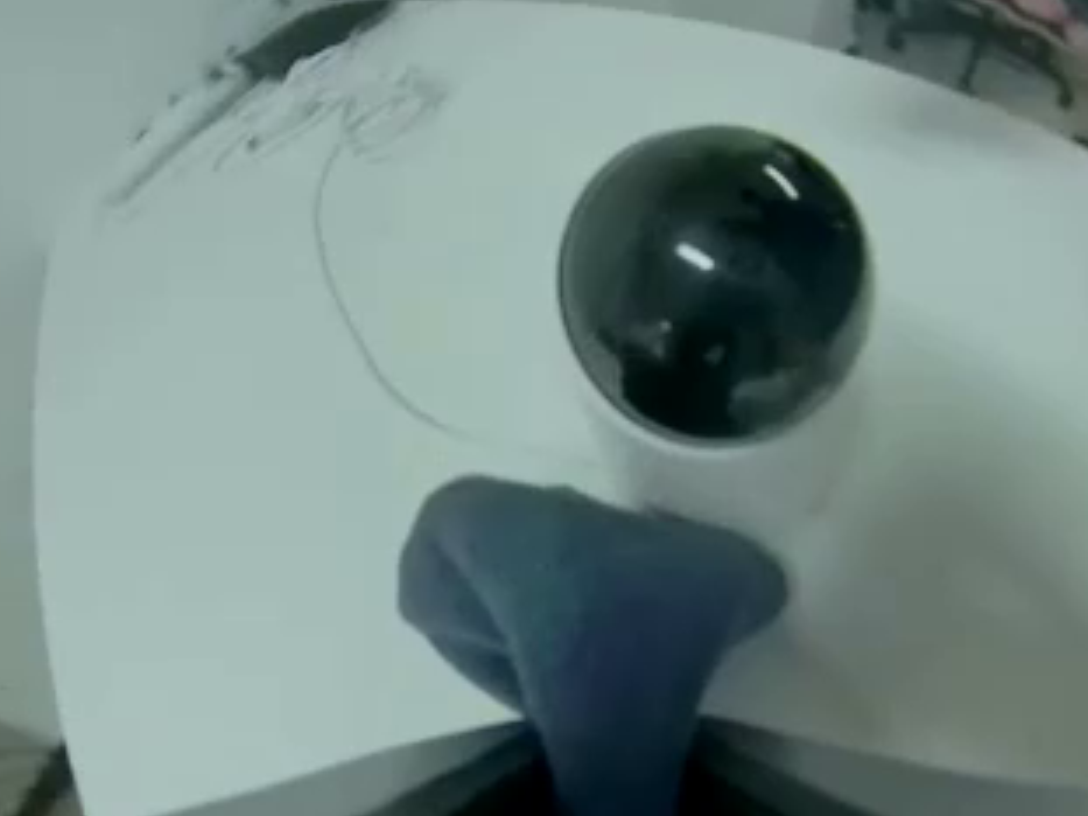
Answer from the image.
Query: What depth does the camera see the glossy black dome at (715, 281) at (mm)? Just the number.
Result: 82
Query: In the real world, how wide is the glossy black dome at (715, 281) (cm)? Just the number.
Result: 5.4
